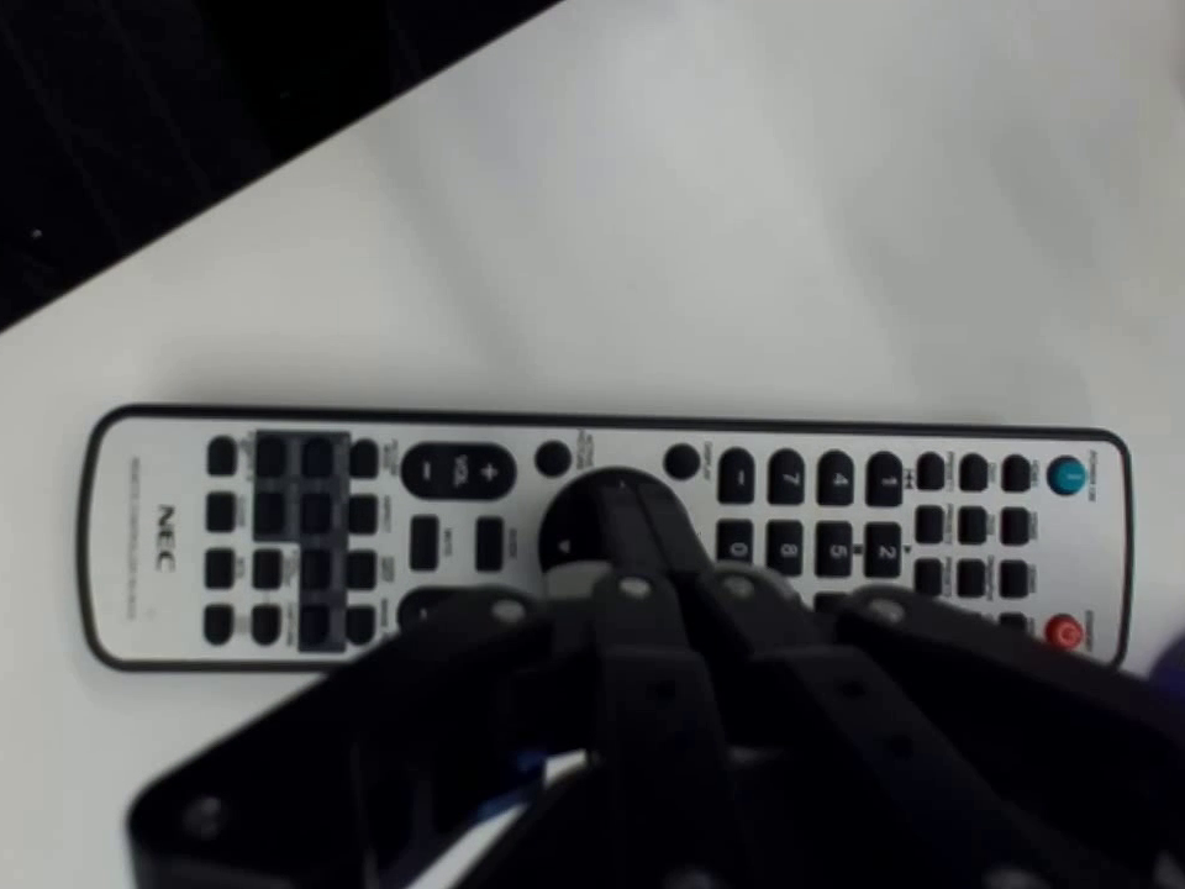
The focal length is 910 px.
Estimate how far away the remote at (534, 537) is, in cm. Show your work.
Physical size: about 22.0 cm
Edges: (79, 537), (1130, 537)
Size in pixels = 1130 - 79 = 1051 px
Distance = focal length * physical size / size in pixels = 910 * 22.0 / 1051 = 19.0 cm
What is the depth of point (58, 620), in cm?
19.1
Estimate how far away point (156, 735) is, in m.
0.193
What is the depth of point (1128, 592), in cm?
19.8
